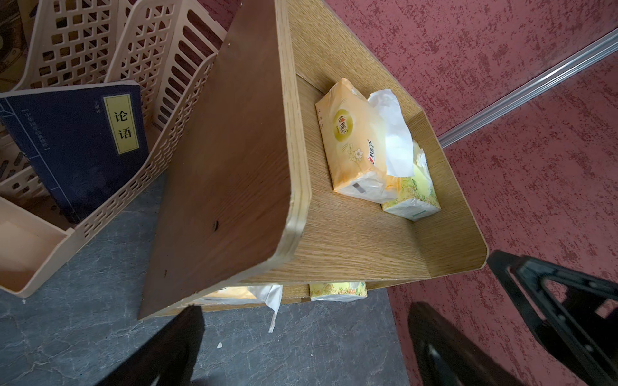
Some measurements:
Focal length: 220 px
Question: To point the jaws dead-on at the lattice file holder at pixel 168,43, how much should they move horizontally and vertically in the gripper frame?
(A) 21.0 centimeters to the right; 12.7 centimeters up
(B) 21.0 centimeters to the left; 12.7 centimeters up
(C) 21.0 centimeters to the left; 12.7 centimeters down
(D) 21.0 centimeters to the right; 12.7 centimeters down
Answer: B

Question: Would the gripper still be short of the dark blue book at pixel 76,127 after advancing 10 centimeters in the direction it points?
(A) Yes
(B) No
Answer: A

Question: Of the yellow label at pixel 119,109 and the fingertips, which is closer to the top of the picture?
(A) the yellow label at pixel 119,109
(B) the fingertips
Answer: A

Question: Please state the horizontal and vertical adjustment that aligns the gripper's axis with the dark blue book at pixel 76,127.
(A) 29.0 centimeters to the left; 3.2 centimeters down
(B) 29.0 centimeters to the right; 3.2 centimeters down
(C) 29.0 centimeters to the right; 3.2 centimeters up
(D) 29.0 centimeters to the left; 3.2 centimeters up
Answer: D

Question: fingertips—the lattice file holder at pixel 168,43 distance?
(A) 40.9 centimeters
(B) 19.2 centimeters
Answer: A

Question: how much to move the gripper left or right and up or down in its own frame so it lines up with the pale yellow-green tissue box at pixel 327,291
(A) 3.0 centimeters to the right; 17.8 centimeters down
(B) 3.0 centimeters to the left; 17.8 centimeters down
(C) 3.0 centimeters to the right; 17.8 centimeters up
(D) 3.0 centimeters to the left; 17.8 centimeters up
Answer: A

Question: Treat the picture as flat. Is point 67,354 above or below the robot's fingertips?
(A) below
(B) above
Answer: A

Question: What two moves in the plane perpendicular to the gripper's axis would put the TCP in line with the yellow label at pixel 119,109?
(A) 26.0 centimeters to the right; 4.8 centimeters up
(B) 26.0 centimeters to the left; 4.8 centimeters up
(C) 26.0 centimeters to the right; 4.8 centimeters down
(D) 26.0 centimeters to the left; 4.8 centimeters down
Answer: B

